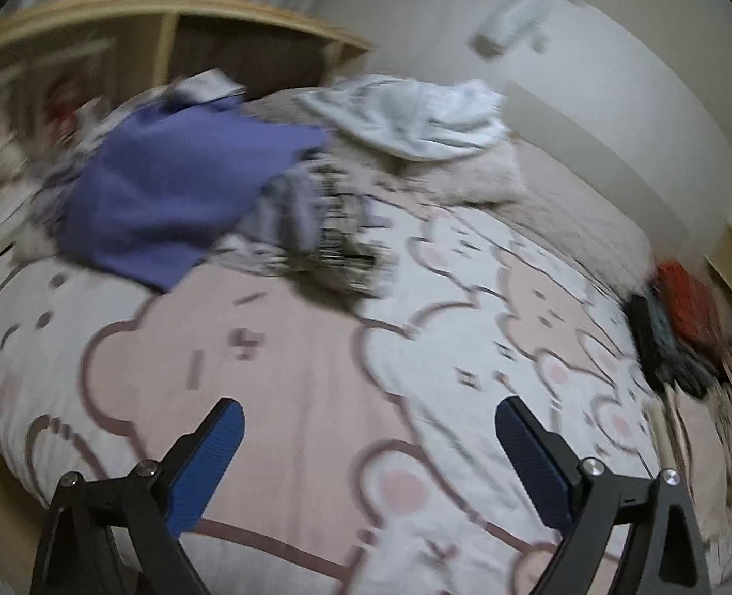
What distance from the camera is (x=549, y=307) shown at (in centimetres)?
55.8

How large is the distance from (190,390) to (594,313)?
2.638 ft

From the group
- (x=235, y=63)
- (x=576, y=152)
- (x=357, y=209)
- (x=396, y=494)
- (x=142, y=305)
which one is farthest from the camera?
(x=576, y=152)

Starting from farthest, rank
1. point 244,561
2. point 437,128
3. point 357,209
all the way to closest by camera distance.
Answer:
1. point 437,128
2. point 357,209
3. point 244,561

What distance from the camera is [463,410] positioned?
322mm

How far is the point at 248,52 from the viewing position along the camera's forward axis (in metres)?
0.510

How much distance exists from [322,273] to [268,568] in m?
0.293

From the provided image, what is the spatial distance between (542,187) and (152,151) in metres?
0.952

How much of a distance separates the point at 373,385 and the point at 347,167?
477mm

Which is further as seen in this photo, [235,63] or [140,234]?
[235,63]

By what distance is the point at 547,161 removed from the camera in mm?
869

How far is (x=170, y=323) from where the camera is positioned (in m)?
0.261

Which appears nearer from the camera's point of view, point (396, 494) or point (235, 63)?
point (396, 494)

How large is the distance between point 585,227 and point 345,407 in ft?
2.987

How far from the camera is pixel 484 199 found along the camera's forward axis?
0.770m

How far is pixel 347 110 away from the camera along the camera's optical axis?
678mm

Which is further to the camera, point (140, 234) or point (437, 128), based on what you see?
point (437, 128)

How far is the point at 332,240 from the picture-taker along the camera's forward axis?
35.4cm

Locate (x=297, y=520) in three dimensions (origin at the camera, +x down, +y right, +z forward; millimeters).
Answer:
(157, -49, 181)

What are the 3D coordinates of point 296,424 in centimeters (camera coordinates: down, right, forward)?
(10.4, -5.7, 24.2)

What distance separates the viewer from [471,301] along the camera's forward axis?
48.5 centimetres

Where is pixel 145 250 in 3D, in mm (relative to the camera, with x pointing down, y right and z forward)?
(-52, -236, 279)

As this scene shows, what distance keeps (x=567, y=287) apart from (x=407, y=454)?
0.632m
